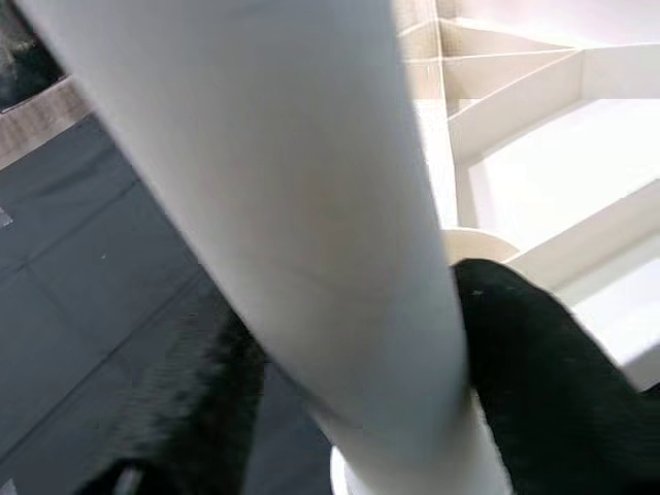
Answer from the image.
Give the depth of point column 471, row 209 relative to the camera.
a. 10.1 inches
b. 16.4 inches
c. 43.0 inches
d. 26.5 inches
a. 10.1 inches
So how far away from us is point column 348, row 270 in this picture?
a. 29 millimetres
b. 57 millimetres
b. 57 millimetres
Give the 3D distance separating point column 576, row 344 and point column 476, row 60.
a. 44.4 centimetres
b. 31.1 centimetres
b. 31.1 centimetres
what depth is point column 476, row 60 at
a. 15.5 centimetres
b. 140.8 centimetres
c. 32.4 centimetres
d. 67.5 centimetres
c. 32.4 centimetres
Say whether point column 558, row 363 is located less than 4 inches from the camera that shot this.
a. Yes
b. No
a. Yes
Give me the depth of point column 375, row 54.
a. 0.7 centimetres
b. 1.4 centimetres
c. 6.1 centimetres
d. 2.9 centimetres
c. 6.1 centimetres
